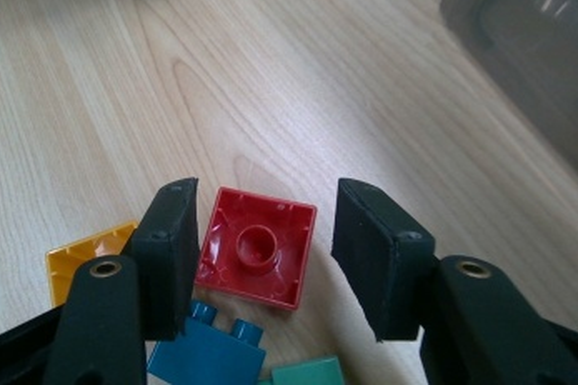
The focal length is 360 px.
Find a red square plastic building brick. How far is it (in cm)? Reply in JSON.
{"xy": [260, 225], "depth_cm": 9.3}
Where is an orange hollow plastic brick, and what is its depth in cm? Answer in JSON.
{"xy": [104, 244], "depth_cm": 10.3}
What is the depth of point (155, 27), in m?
0.178
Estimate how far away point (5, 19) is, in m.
0.193
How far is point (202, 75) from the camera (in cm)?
16.4
